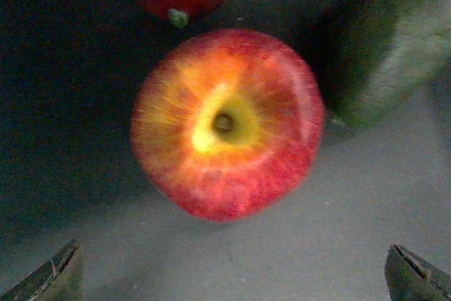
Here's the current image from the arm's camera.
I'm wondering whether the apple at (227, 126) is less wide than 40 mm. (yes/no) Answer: no
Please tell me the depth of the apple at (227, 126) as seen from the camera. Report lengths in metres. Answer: ~0.130 m
